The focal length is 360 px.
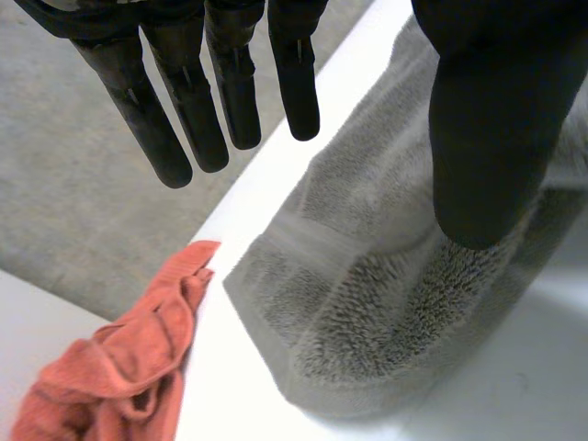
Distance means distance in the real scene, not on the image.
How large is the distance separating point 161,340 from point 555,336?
33.1cm

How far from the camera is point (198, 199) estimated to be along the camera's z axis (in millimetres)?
641

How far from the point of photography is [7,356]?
0.41m

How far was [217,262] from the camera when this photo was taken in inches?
17.93

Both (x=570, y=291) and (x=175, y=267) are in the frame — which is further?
(x=175, y=267)

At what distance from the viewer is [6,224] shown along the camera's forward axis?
54.5 cm

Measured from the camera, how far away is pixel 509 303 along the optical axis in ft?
0.47

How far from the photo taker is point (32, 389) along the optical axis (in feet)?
1.12

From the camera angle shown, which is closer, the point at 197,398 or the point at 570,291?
the point at 570,291

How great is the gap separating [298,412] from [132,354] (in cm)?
20.5

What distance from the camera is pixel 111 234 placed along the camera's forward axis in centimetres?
60.2

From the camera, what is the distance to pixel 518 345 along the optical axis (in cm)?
14.0

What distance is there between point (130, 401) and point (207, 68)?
19.65 inches

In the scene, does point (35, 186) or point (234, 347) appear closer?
point (234, 347)

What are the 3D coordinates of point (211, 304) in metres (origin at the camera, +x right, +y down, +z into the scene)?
(-0.089, 0.087, 0.386)

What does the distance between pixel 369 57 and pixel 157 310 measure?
42.7 centimetres

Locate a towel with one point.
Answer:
(385, 304)

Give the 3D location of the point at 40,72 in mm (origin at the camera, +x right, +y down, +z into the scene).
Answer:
(-368, -220, 518)
